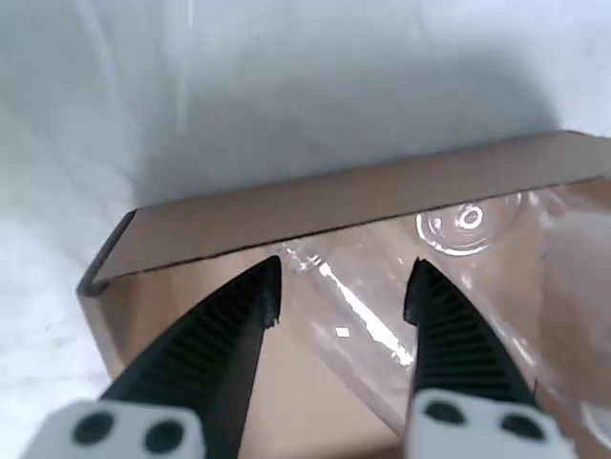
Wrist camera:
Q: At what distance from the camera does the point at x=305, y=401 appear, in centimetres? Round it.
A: ~20 cm.
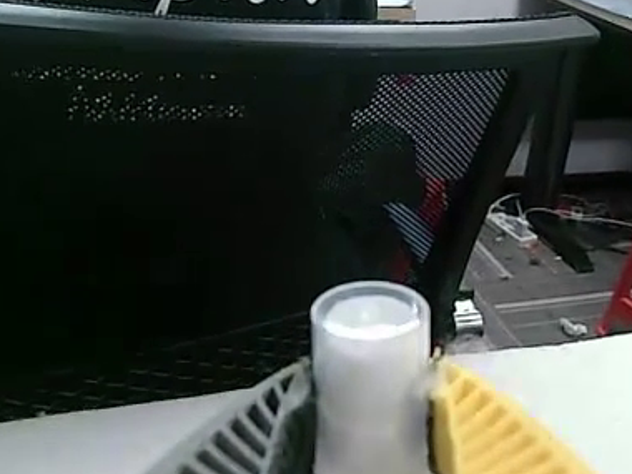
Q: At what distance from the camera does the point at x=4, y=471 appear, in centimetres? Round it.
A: ~36 cm.
